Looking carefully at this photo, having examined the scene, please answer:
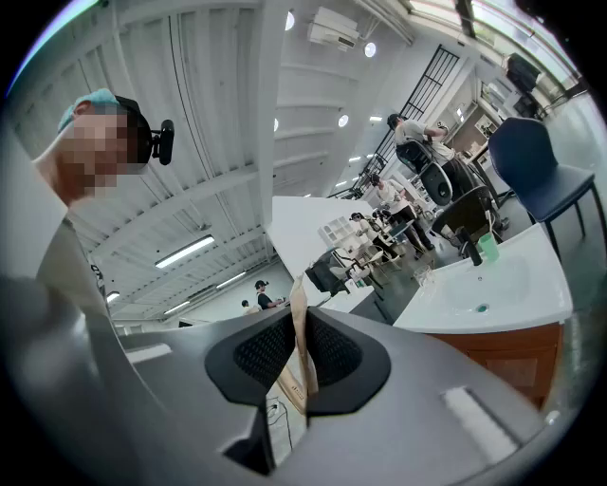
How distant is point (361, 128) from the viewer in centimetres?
500.8

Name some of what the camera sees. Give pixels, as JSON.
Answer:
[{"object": "cup", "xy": [486, 249]}]

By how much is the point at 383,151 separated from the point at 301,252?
5559 mm

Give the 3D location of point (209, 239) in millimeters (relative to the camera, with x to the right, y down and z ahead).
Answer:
(-1606, 19, 2146)

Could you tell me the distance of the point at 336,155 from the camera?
6.470 meters

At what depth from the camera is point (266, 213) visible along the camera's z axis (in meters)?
2.736

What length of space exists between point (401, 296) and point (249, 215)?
2.988m

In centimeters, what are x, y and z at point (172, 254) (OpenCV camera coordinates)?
(-217.5, 26.7, 185.1)

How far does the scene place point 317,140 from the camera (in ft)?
18.637

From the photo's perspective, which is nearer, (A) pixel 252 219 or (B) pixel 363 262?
(B) pixel 363 262

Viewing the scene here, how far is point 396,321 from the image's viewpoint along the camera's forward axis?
1.680 feet

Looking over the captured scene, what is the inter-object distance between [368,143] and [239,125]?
22.391 ft

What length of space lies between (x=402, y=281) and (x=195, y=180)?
3.163 metres

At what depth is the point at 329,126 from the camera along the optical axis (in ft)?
17.360

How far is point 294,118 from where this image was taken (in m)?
4.279

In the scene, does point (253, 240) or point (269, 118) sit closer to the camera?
point (269, 118)

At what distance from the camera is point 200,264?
3007 millimetres

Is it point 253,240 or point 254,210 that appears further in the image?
point 253,240
